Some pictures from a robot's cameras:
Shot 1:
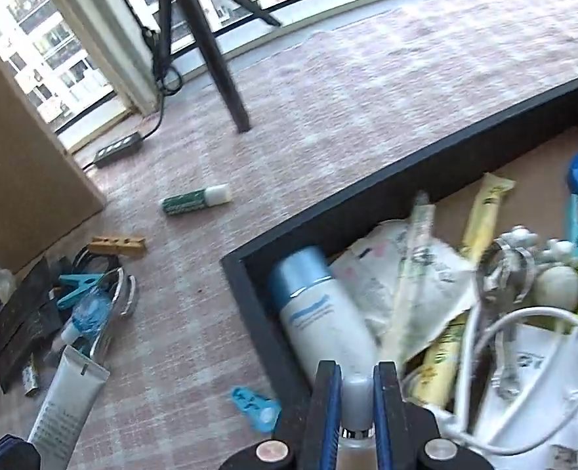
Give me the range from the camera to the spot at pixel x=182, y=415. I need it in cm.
26.3 cm
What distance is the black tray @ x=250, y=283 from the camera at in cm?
24.3 cm
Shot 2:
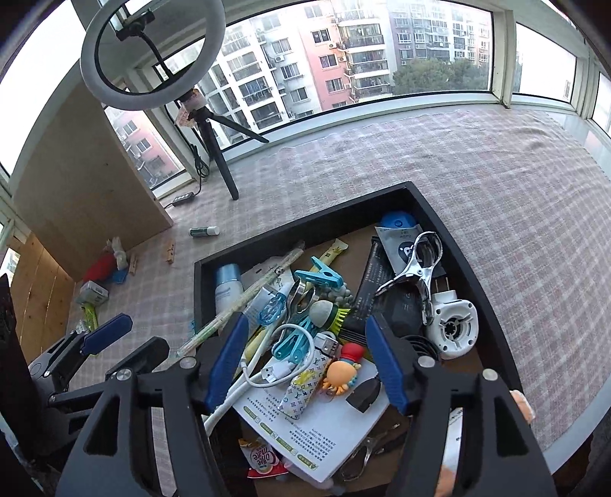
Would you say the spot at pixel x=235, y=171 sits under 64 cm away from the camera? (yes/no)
Yes
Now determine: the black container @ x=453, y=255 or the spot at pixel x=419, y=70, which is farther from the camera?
The spot at pixel x=419, y=70
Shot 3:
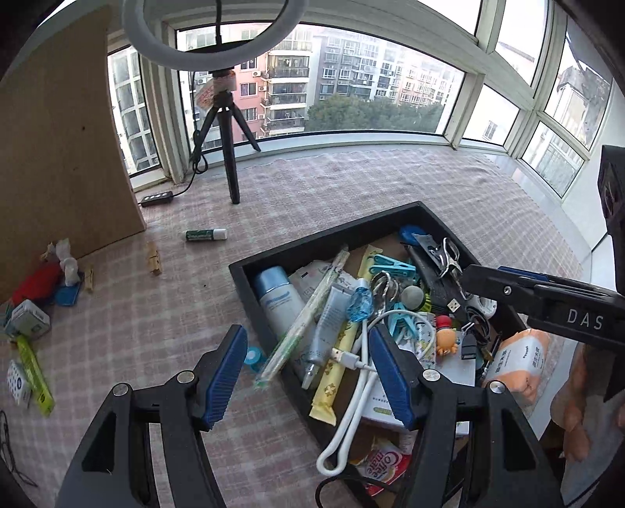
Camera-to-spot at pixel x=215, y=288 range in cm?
28.9 cm
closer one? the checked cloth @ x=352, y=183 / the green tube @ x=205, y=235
The green tube
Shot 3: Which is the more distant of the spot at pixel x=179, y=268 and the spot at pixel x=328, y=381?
The spot at pixel x=179, y=268
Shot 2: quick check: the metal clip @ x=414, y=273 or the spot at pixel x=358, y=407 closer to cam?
The spot at pixel x=358, y=407
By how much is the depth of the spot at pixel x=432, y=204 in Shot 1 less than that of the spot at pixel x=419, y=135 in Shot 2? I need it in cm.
11.7 cm
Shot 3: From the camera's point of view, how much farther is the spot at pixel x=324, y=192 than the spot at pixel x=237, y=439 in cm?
23.4 cm
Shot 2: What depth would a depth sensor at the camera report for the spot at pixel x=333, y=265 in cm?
29.9 cm
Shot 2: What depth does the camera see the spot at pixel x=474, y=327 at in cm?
17.3 cm
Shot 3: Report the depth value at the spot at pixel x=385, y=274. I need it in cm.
25.3 cm
